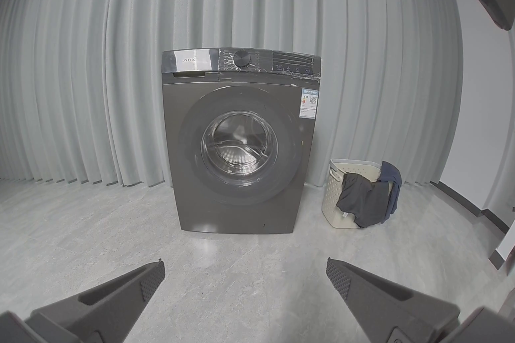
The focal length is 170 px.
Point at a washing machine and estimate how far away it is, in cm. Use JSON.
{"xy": [241, 108], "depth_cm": 59.7}
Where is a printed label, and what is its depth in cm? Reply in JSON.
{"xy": [309, 96], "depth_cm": 58.8}
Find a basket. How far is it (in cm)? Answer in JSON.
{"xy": [367, 169], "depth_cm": 100.1}
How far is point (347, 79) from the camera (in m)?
1.053
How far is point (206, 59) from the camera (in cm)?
52.7
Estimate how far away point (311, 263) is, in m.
0.717
